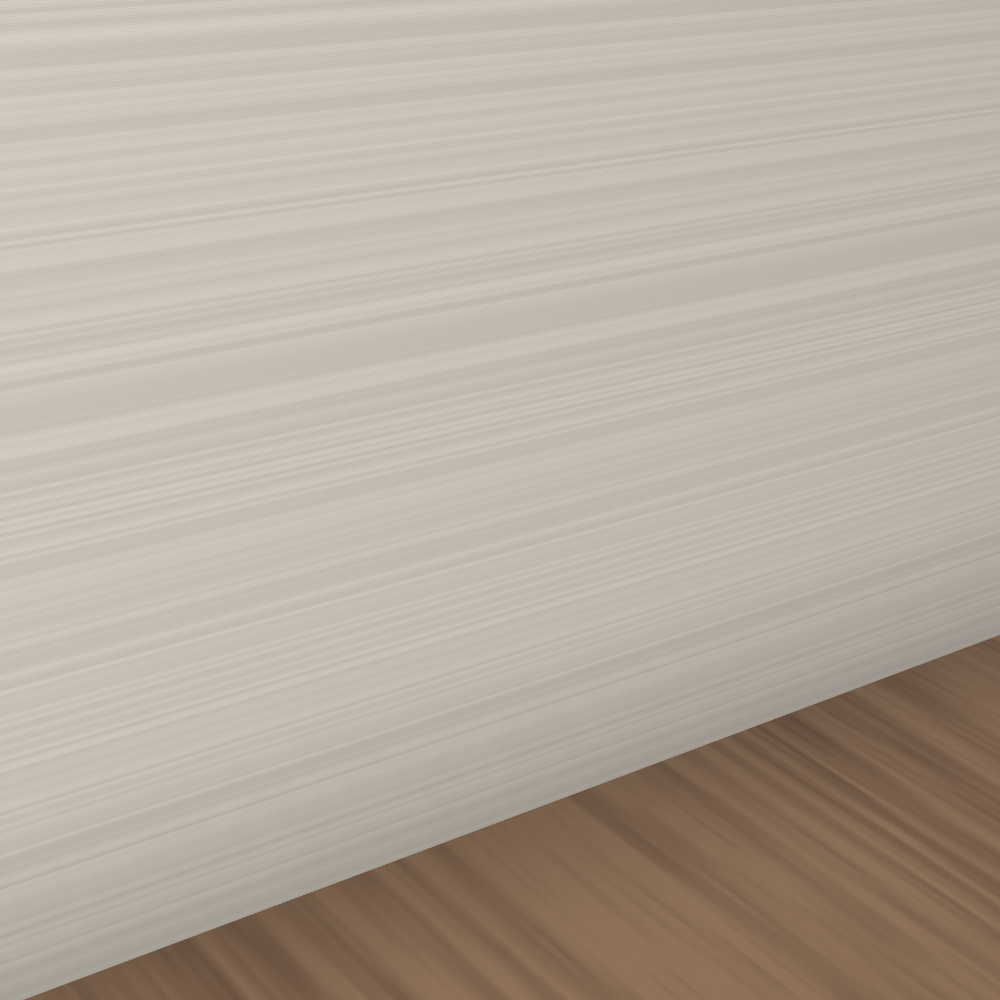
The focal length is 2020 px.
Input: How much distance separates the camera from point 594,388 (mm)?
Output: 313 millimetres
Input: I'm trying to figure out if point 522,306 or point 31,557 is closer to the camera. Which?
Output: point 31,557
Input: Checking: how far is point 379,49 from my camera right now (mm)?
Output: 269 millimetres
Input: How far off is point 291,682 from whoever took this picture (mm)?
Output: 294 millimetres
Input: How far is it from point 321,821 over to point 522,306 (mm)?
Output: 84 millimetres
